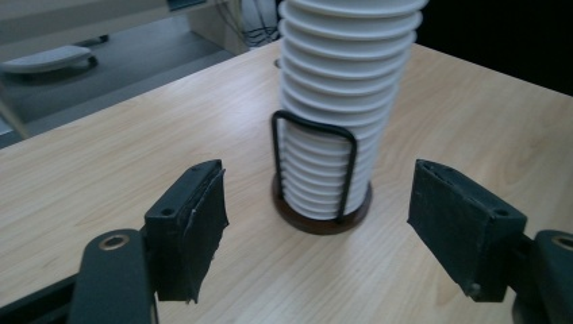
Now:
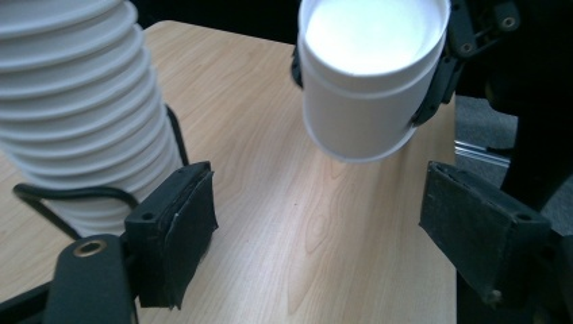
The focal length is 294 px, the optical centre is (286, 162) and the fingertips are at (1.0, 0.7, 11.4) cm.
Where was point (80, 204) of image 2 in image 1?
[310, 136]
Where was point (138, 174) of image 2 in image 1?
[366, 127]
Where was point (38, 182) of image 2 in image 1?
[287, 105]
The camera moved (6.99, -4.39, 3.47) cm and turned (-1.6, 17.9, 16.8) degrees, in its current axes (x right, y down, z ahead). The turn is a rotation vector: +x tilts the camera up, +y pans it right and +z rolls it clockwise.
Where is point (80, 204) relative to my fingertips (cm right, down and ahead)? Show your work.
In image 1: (310, 136)
Lens distortion: small
Corrected for the turn = (310, 136) rotated by (1.6, -17.9, -16.8) degrees = (208, 135)
Shift in x = 208 - 80 = 128 px
Pixels from centre = 208 - 286 = -78 px
Depth = (focal length * move right - pixels from centre * move ahead) / shift = (294 * 6.99 - (-78) * 3.47) / 128 = (2055.06 - (-270.66)) / 128 = 2325.72 / 128 = 18.2 cm
Right of the camera: about -12.9 cm
Down from the camera: about 2.7 cm
Offset = (right, down, depth) - fingertips = (-12.9, 2.7, 18.2) - (1.0, 0.7, 11.4) = (-13.9, 2.0, 6.8) cm
Is that point where the fingertips would close? no
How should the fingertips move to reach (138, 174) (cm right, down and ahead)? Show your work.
In image 1: (366, 127)
Lens distortion: small
Corrected for the turn = (366, 127) rotated by (1.6, -17.9, -16.8) degrees = (259, 112)
Shift in x = 259 - 138 = 121 px
Pixels from centre = 259 - 286 = -27 px
Depth = (focal length * move right - pixels from centre * move ahead) / shift = (294 * 6.99 - (-27) * 3.47) / 121 = (2055.06 - (-93.69)) / 121 = 2148.75 / 121 = 17.8 cm
Right of the camera = (x - centre x) * depth / focal length = (138 - 286) * 17.8 / 294 = -9.0 cm
Down from the camera = (y - centre y) * depth / focal length = (174 - 162) * 17.8 / 294 = 0.7 cm
Offset = (right, down, depth) - fingertips = (-9.0, 0.7, 17.8) - (1.0, 0.7, 11.4) = (-10.0, 0.0, 6.4) cm
Is that point where the fingertips would close? no
